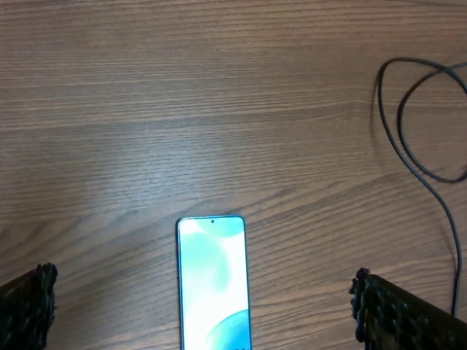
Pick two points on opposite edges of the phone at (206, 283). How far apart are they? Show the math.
Physical size ≈ 7.4 cm
Opposite edges: (179, 284), (247, 282)
Apparent size = √((247 - 179)² + (284 - 282)²) = 68 px
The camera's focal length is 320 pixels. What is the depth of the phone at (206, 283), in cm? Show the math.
Depth = focal length · physical size / apparent size = 320 · 7.4 / 68 = 34.8 cm
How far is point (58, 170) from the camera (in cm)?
30.7
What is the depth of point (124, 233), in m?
0.318
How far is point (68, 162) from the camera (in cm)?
31.0
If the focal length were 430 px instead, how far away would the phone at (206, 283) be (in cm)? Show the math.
Depth = focal length · physical size / apparent size = 430 · 7.4 / 68 = 46.8 cm
